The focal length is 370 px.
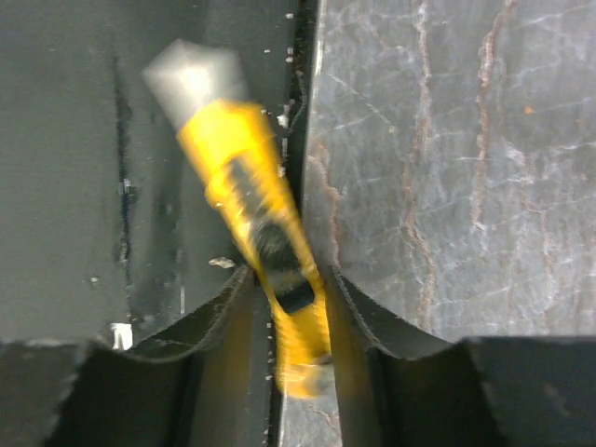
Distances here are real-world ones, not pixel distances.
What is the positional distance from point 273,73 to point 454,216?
0.308 ft

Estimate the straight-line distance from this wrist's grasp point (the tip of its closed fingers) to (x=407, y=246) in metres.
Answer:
0.051

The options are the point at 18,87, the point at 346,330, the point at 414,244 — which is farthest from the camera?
the point at 414,244

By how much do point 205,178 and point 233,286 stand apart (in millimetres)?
44

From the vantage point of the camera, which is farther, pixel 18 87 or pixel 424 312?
pixel 424 312

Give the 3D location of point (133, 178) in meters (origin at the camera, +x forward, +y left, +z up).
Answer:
(0.135, 0.061, 0.017)

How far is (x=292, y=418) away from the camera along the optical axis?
0.582 ft

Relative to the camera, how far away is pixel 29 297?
14.5cm

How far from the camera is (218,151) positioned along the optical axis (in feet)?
0.415

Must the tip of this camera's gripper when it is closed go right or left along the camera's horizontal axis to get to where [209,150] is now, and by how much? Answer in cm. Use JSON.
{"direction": "left", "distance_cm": 2.8}

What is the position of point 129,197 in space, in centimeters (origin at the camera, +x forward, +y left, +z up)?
(13.7, 6.3, 1.0)

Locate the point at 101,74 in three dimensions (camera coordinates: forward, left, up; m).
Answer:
(0.123, 0.067, 0.051)

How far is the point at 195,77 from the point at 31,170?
69 millimetres

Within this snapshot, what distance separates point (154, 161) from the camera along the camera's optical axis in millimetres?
134

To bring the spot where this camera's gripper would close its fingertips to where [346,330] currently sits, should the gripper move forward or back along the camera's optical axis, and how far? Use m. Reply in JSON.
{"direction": "back", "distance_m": 0.059}

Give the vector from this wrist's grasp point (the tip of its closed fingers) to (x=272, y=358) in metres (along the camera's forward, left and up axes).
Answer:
(0.017, 0.009, -0.041)

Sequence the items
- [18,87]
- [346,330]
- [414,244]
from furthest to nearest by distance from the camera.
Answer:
[414,244]
[18,87]
[346,330]

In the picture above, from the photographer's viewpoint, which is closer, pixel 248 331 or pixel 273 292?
pixel 248 331

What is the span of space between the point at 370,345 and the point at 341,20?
11.1 cm

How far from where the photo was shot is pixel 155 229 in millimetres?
142

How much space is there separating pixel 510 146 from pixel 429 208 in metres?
0.040

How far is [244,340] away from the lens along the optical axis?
0.329ft

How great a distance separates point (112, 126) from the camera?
0.423ft

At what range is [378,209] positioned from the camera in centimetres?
15.0

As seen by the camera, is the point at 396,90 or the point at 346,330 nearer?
the point at 346,330

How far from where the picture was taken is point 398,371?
44mm

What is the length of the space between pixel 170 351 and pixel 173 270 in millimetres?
82
